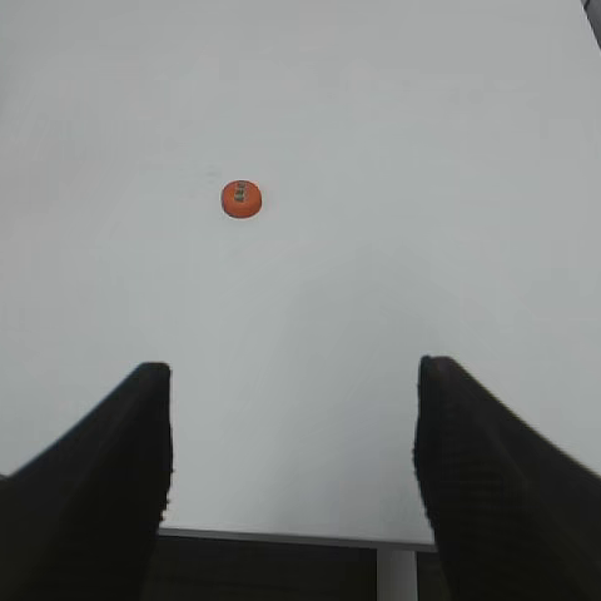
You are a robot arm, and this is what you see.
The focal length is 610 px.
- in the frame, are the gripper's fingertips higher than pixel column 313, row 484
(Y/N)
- Y.
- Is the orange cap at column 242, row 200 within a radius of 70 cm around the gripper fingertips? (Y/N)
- Y.
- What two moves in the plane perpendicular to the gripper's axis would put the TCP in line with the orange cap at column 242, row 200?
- 3.1 cm left, 5.1 cm down.
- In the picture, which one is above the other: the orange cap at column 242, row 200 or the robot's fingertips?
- The orange cap at column 242, row 200.
